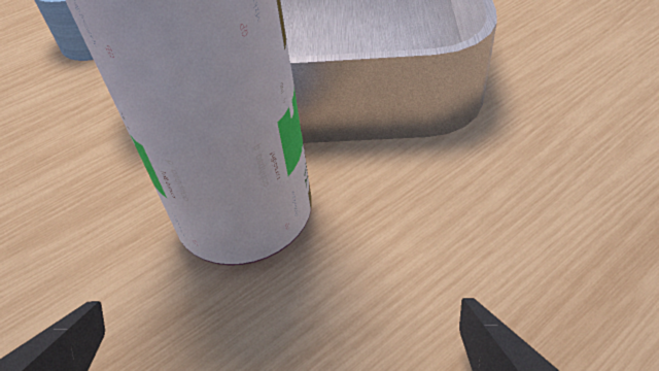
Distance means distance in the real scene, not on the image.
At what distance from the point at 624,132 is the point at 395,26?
0.408 feet

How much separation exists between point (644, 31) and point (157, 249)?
25.5cm

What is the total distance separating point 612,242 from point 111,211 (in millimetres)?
190

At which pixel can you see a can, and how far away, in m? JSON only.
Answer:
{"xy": [208, 116], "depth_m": 0.140}

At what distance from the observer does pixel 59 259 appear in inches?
7.98

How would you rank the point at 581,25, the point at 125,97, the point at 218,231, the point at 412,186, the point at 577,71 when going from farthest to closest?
the point at 581,25 → the point at 577,71 → the point at 412,186 → the point at 218,231 → the point at 125,97

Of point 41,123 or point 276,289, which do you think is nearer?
point 276,289

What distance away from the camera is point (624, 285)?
0.580 feet

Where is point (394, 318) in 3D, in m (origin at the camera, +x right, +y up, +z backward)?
(0.021, -0.044, -0.175)

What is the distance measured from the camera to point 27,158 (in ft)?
0.796

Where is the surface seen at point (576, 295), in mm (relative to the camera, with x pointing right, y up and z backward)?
(81, -36, -176)

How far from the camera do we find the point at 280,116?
157mm

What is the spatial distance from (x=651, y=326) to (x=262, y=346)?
0.122 meters

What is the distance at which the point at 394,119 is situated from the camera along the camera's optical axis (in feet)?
0.735

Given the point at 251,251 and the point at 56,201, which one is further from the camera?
the point at 56,201

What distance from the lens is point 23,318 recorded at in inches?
7.34

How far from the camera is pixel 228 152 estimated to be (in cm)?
15.0

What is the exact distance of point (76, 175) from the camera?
0.232 metres
